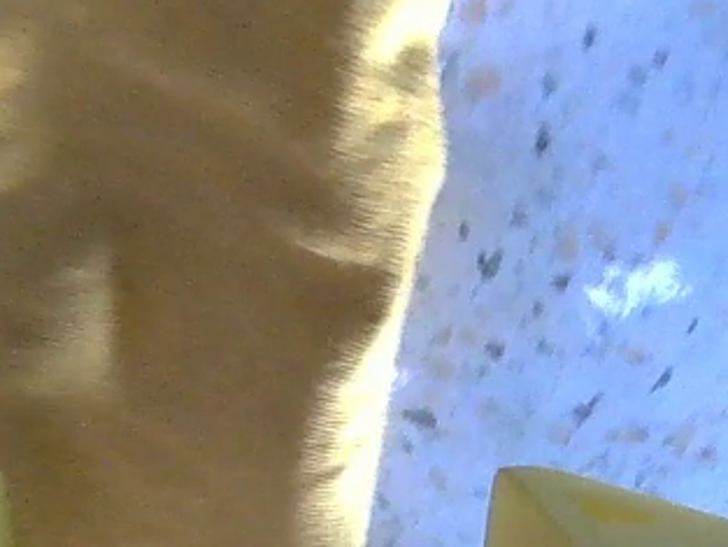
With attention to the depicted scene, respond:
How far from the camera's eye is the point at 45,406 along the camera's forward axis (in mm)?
121

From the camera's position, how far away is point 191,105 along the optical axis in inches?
4.25

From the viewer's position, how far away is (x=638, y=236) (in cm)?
11.7

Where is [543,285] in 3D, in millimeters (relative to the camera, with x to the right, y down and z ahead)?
(22, 1, 119)

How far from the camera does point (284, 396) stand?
0.120m

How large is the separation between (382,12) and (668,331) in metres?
0.054

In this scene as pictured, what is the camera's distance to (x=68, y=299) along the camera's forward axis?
0.382ft

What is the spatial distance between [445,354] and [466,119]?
3.1 cm

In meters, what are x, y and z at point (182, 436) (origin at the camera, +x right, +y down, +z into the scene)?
(-0.024, 0.022, 0.123)

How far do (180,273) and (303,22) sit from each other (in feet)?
0.116

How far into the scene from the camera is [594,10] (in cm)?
10.7

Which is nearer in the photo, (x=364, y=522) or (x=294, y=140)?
(x=294, y=140)

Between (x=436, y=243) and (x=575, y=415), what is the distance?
0.030 meters

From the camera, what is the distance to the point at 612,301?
120mm

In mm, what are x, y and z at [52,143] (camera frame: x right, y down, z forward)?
(-39, -16, 109)

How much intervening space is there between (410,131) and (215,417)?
4.6cm

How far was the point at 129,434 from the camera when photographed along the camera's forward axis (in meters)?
0.123

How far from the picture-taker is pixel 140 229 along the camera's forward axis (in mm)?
113

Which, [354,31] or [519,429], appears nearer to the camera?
[354,31]
